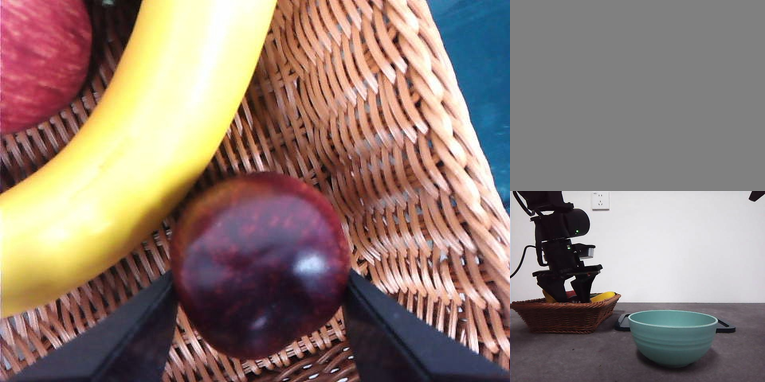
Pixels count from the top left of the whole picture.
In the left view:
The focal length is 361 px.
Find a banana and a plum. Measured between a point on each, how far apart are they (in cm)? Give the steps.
Banana: at (135, 143), depth ≈ 11.2 cm
Plum: at (261, 264), depth ≈ 9.6 cm
Gap in the image plane ≈ 5.2 cm
Depth gap = 11.2 - 9.6 = 1.6 cm
Straight-line distance = √(gap in the image plane² + depth gap²) = √(5.2² + 1.6²) = 5.4 cm
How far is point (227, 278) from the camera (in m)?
0.096
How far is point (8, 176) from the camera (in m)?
0.148
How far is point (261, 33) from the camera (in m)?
0.119
